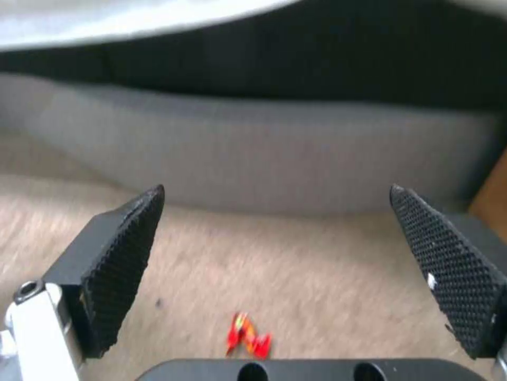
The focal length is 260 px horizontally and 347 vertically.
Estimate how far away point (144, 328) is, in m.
0.432
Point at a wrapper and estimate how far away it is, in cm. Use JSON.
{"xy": [247, 338], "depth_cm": 42.6}
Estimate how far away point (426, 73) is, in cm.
33.6
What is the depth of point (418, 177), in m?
0.457
